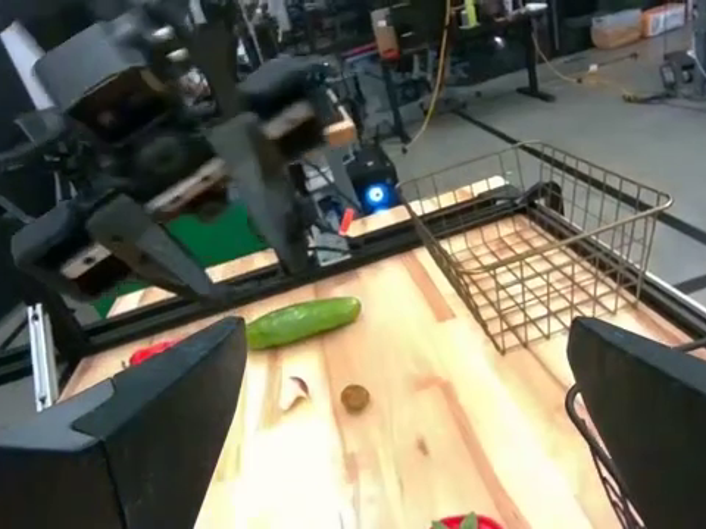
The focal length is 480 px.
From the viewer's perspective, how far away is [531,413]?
420 millimetres

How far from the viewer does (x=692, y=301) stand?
453 millimetres

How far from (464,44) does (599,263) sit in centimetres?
426.4

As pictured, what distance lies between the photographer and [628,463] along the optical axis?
8.6 centimetres

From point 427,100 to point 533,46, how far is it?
1.142 meters

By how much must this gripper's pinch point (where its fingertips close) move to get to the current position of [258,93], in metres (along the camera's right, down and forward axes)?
(-0.068, -0.113, 0.160)

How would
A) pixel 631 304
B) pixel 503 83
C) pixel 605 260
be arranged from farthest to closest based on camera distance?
pixel 503 83 > pixel 605 260 > pixel 631 304

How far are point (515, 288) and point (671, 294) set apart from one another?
6.68 inches

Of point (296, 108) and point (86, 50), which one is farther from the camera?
point (296, 108)

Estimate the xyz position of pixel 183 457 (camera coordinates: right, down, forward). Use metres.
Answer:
(-0.028, 0.032, 0.080)

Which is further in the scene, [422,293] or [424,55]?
[424,55]

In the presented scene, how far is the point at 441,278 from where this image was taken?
65.6 cm

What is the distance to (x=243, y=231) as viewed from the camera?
63.58 inches

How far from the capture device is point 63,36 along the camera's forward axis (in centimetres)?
26.2

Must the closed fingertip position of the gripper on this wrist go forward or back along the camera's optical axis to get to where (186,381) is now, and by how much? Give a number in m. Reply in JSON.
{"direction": "back", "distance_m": 0.029}

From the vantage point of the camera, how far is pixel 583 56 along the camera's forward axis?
16.273ft

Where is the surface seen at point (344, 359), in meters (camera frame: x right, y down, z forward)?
(-0.009, 0.111, 0.567)

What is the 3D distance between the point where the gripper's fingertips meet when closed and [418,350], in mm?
444

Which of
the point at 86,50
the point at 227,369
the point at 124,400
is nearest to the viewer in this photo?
the point at 124,400

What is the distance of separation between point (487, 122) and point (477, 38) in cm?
79.2

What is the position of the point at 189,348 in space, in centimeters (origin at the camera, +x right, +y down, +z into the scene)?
(-2.9, 1.5, 8.8)

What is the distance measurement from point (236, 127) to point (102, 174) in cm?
8.0

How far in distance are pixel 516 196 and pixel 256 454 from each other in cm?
54.7

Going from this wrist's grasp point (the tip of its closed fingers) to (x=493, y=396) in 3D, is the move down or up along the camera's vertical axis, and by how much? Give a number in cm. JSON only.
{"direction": "down", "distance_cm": 10.8}

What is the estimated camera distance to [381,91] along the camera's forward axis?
169.79 inches

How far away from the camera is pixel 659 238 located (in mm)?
1995
